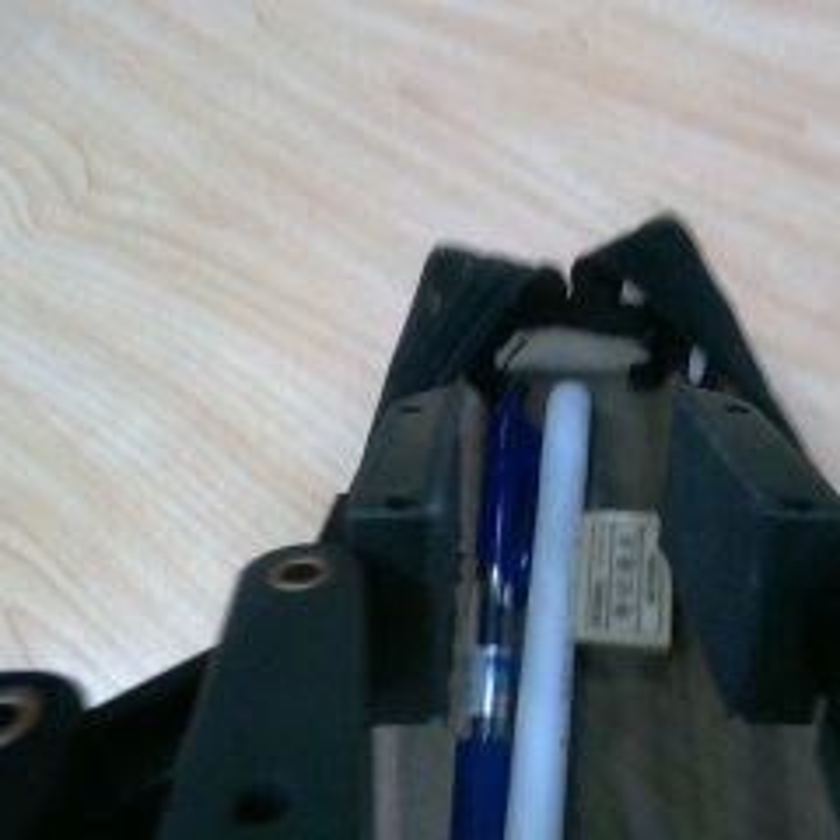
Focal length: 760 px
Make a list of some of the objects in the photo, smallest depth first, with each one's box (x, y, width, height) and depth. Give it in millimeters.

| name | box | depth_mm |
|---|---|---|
| black plastic part | [158, 546, 213, 294] | 66 |
| black plastic part | [346, 385, 123, 339] | 102 |
| blue pen | [452, 388, 87, 452] | 205 |

